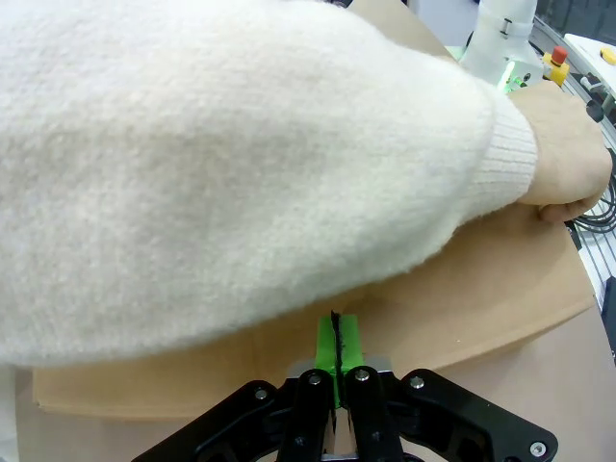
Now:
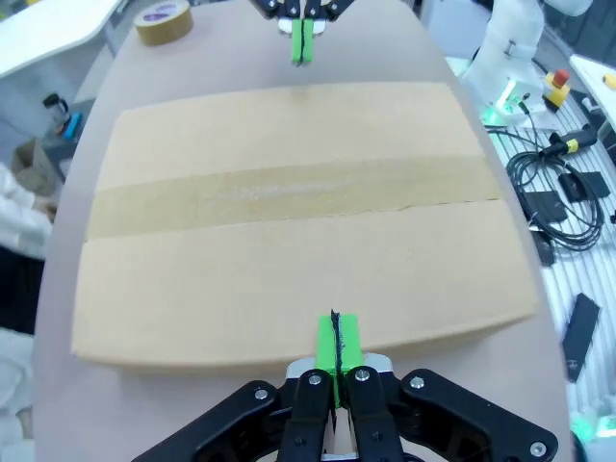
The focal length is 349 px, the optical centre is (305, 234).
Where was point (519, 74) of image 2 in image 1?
[518, 54]
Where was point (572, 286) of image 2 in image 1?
[600, 271]
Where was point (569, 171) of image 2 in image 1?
hidden
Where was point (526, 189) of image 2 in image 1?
hidden
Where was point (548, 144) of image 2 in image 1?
hidden
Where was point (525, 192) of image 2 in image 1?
hidden
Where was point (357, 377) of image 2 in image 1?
on the gripper
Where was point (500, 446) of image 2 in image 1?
on the gripper
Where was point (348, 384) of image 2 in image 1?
on the gripper
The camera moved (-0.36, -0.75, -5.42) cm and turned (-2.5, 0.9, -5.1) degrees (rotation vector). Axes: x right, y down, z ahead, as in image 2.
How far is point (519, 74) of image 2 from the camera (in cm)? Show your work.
Match in image 1: (518, 54)
Lens distortion: too large to triangulate
Estimated depth ≈ 57.0 cm
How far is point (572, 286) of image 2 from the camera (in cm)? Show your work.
Match in image 1: (600, 271)
Lens distortion: too large to triangulate
Estimated depth ≈ 48.5 cm
